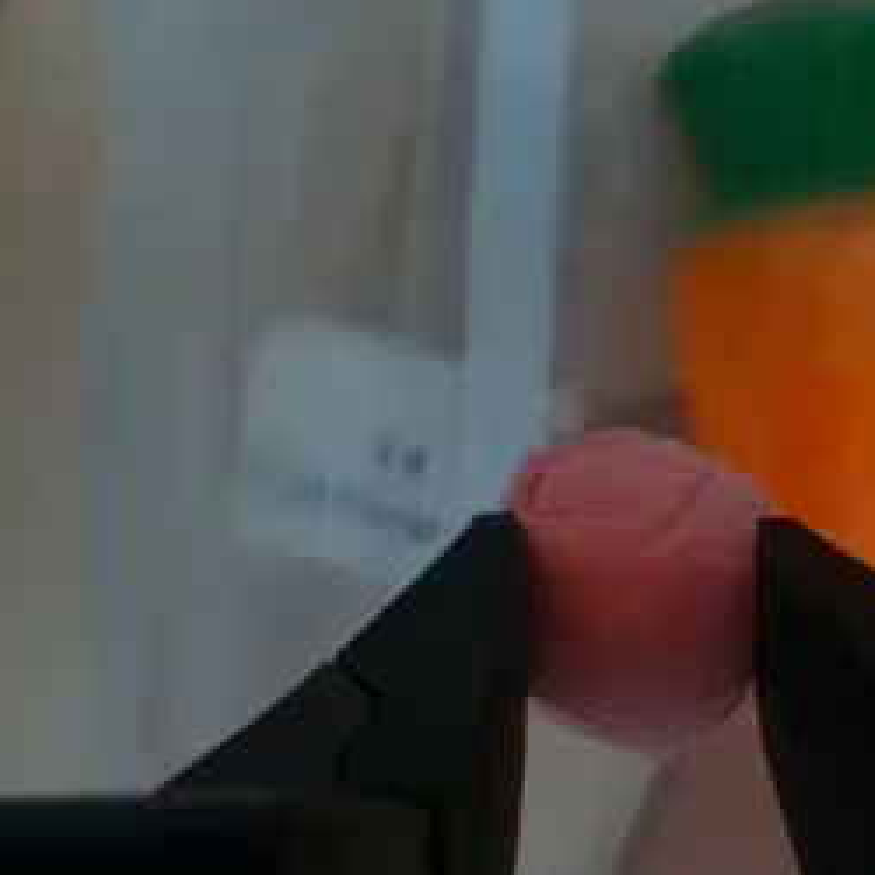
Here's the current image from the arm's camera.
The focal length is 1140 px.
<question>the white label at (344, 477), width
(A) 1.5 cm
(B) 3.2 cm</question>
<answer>B</answer>
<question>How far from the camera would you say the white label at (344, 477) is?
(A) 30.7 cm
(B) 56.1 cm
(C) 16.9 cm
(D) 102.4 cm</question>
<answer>C</answer>
